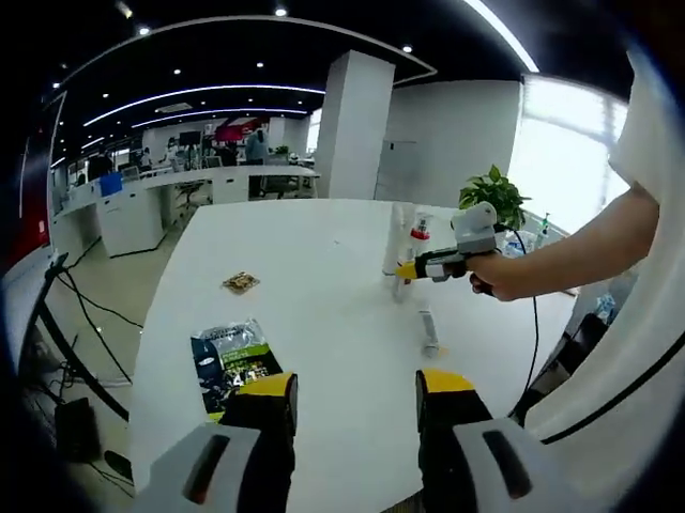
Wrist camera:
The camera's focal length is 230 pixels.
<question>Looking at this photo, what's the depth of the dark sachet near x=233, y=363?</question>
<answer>260 millimetres</answer>
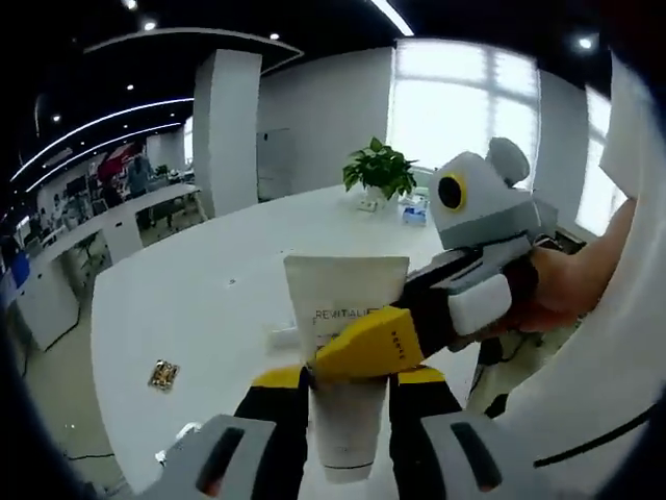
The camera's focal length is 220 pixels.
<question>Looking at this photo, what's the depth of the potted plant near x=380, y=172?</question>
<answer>978 millimetres</answer>
